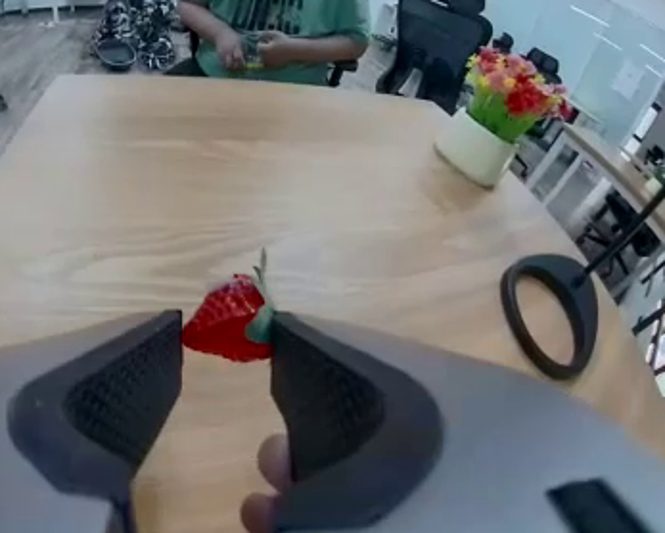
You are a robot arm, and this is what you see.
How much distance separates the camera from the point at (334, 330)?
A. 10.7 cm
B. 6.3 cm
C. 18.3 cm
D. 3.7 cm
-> A
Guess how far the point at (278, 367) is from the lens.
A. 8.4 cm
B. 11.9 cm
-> B
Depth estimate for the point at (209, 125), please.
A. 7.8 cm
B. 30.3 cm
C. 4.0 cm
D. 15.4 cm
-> B
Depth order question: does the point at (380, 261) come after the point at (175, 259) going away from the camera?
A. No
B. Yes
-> B
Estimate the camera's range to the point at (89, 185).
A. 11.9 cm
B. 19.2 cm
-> B
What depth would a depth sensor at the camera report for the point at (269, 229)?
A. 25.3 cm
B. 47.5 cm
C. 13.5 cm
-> A
